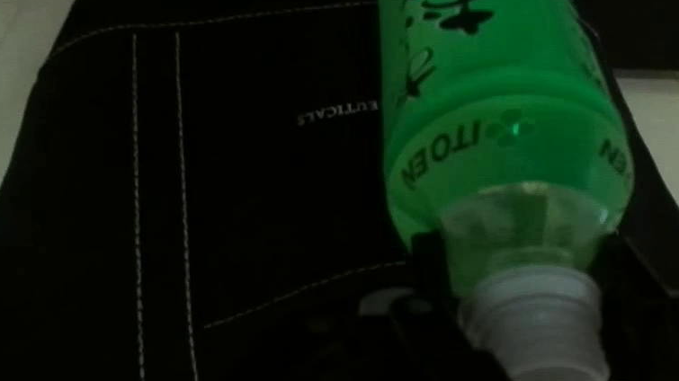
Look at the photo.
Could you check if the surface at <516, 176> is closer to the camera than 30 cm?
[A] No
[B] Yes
B
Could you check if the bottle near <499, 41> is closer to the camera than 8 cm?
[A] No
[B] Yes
A
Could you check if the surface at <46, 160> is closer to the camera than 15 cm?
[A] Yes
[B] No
B
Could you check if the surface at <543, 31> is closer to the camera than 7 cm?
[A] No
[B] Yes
A
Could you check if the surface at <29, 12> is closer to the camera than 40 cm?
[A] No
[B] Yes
A
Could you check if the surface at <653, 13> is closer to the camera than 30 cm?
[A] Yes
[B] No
B
